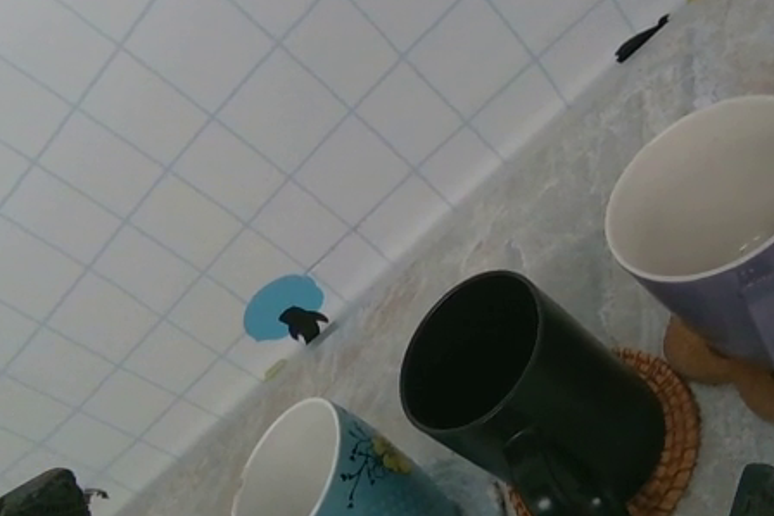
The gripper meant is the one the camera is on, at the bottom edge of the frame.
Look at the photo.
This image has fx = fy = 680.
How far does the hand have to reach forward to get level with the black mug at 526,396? 14.1 cm
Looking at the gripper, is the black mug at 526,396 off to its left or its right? Right
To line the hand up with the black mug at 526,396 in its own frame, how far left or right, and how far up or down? 4.7 cm to the right; 8.8 cm down
